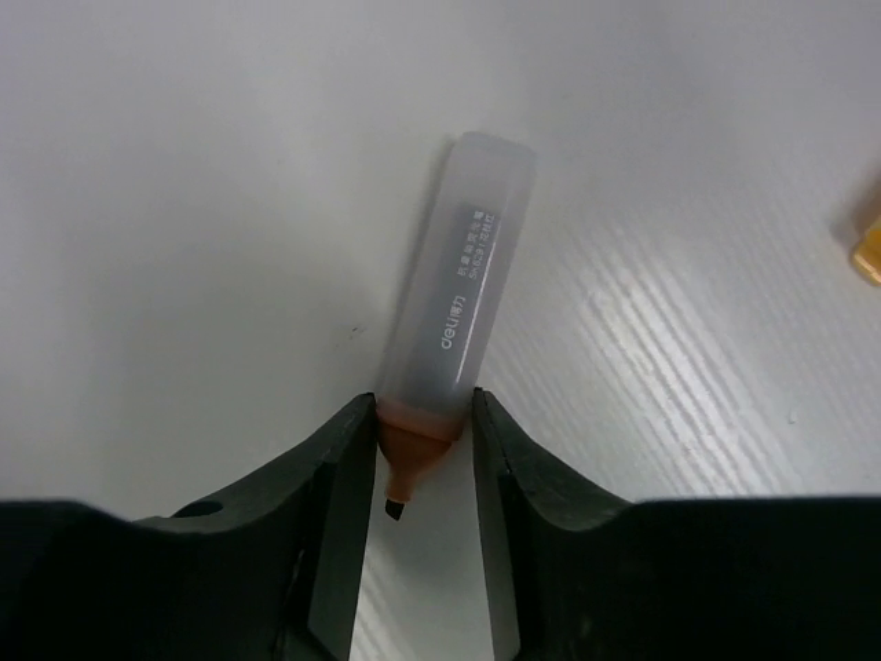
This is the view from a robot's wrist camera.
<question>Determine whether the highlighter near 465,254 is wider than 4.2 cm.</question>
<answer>No.</answer>
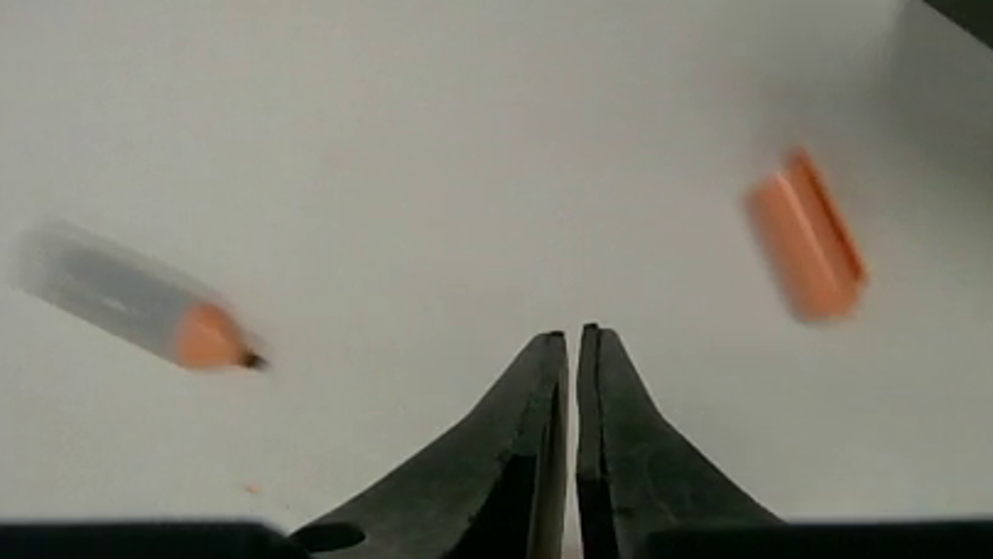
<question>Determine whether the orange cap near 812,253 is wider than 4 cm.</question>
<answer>No.</answer>
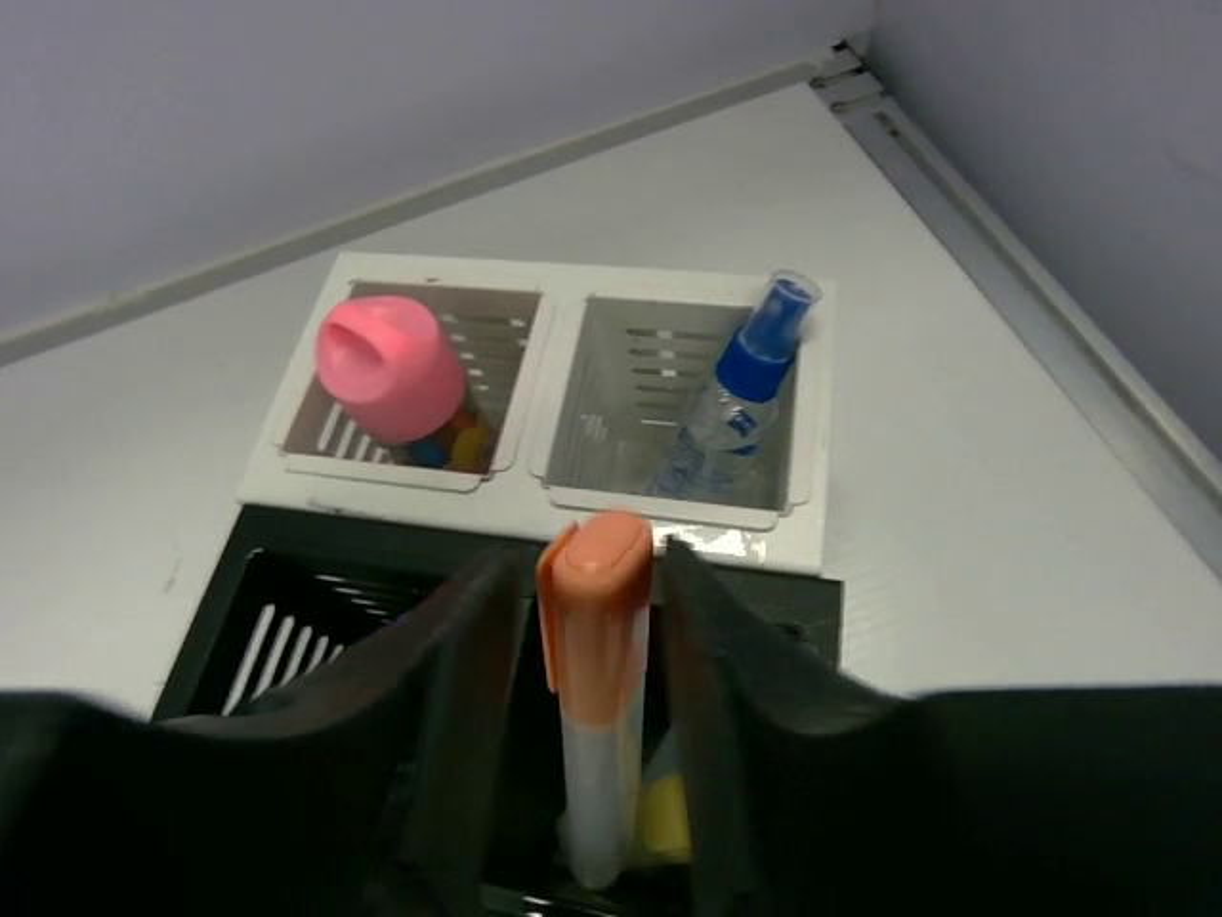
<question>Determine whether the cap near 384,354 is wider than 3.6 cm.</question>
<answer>Yes.</answer>
